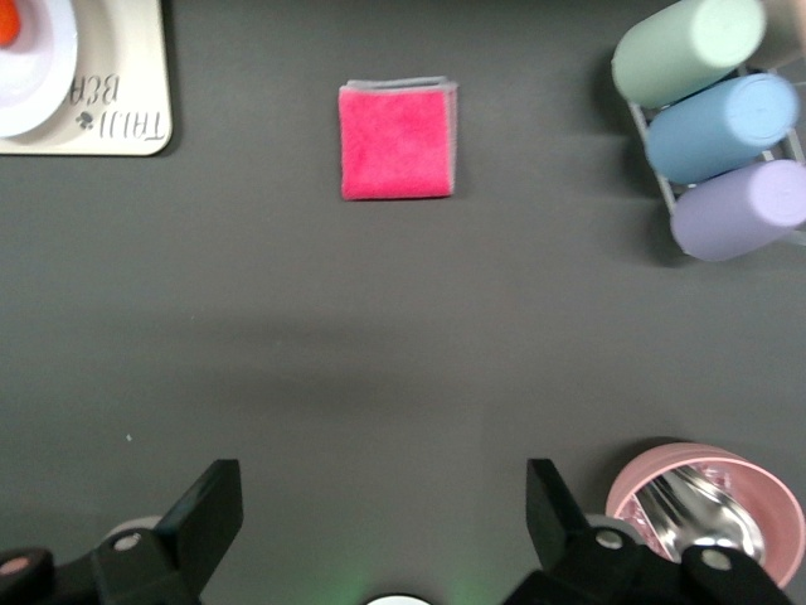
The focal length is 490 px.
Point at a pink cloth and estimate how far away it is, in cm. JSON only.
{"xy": [398, 122], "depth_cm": 50.5}
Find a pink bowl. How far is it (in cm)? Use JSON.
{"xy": [757, 490], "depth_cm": 52.7}
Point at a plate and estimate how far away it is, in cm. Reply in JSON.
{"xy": [38, 66], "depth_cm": 54.3}
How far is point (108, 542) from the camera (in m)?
0.106
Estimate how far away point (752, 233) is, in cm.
38.9
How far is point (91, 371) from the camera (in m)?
0.626
